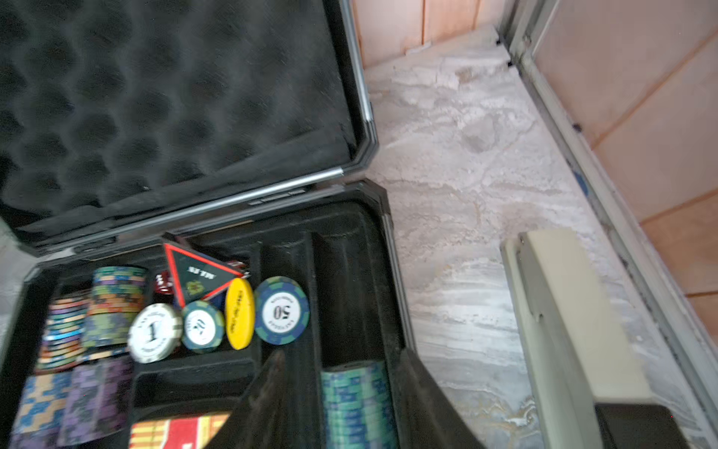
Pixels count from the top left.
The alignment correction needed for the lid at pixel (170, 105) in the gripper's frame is 5.1 in to the left and 3.0 in up.
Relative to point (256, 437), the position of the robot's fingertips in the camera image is higher.
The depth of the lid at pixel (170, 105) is 7.3 in.
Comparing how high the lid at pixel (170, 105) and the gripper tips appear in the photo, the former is higher.
